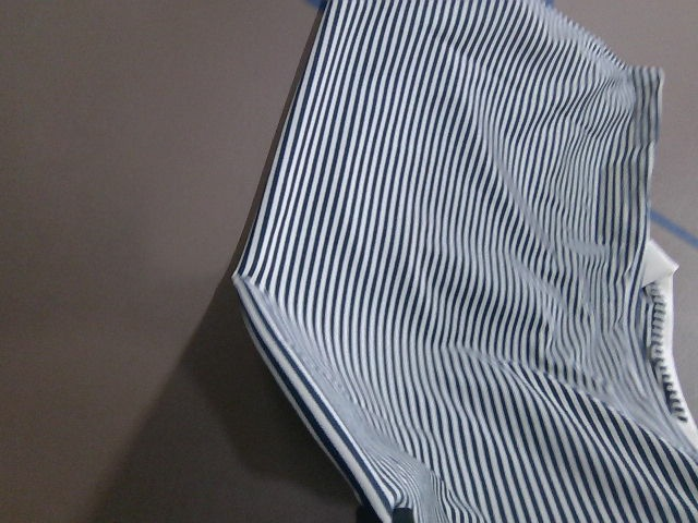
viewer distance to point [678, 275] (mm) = 441
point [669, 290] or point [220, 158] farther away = point [669, 290]
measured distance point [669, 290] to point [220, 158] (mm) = 372
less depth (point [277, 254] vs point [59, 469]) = point [59, 469]
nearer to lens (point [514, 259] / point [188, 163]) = point [188, 163]
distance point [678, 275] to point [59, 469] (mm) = 479
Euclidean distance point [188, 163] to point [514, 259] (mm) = 229
